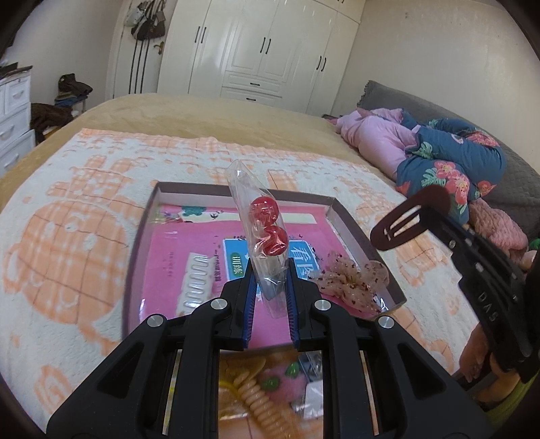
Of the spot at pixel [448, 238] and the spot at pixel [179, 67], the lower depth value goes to the spot at pixel [448, 238].
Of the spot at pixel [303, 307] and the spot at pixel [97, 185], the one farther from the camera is the spot at pixel [97, 185].
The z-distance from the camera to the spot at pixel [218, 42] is 1.741 m.
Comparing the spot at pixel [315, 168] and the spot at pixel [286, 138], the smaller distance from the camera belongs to the spot at pixel [315, 168].
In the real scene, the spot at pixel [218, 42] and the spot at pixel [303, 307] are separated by 2.708 m, point to point.
